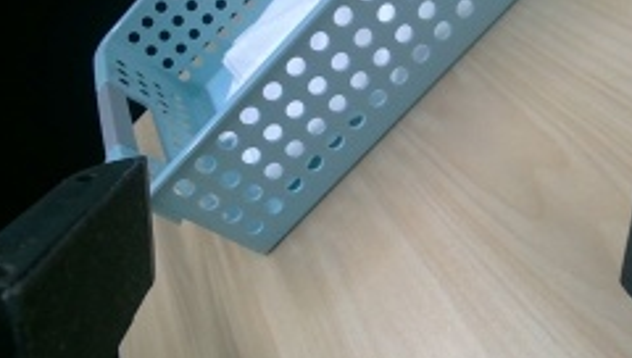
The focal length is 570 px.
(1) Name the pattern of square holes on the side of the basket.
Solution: The holes in the basket's side are round, not square.
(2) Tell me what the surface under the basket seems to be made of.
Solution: Light wood or wood-look laminate
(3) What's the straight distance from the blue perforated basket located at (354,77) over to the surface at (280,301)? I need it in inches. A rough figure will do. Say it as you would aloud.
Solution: Five inches
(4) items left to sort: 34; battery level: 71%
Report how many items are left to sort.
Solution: There are 34 items left to sort.
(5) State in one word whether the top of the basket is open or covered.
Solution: Open
